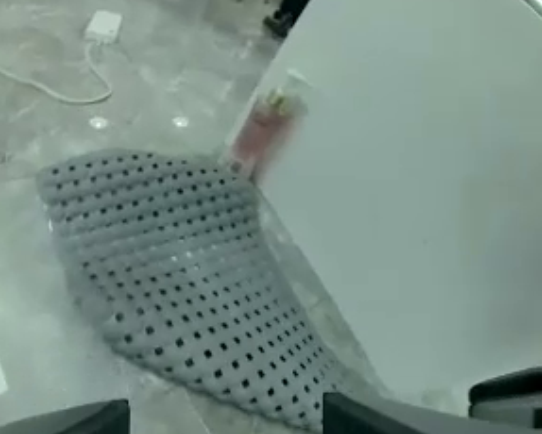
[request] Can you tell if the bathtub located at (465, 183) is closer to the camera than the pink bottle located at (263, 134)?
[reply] yes
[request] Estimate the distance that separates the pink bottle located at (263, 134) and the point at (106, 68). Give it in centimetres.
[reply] roughly 46.9 centimetres
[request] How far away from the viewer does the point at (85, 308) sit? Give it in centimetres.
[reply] Roughly 31.1 centimetres.
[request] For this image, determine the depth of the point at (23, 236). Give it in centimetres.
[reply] I'd say 31.3 centimetres.
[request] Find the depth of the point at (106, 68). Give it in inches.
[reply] Close to 25.3 inches.
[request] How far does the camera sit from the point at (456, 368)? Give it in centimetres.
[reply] Roughly 45.7 centimetres.
